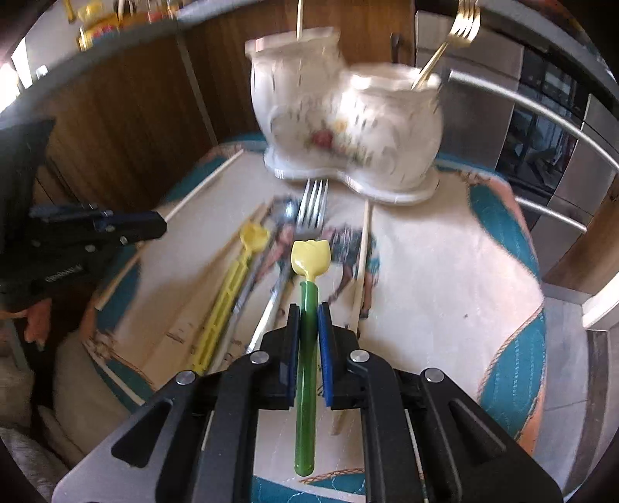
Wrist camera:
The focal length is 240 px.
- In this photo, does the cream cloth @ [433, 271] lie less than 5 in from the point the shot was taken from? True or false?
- False
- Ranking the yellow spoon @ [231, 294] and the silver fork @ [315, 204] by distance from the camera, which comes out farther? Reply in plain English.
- Of the yellow spoon @ [231, 294] and the silver fork @ [315, 204], the one sitting further away is the silver fork.
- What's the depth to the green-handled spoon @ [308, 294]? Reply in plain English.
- The range from the camera to the green-handled spoon @ [308, 294] is 4.9 in.
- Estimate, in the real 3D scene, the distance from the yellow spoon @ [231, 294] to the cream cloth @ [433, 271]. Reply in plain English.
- Going straight from the yellow spoon @ [231, 294] to the cream cloth @ [433, 271] covers 6.1 in.
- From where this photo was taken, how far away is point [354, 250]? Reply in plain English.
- From where the picture was taken, point [354, 250] is about 7.4 in away.
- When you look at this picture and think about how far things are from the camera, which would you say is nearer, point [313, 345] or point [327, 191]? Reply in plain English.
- Between point [313, 345] and point [327, 191], the one closer to the camera is point [313, 345].
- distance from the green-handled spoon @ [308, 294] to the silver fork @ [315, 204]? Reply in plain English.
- Taking depth into account, the green-handled spoon @ [308, 294] and the silver fork @ [315, 204] are 4.7 in apart.
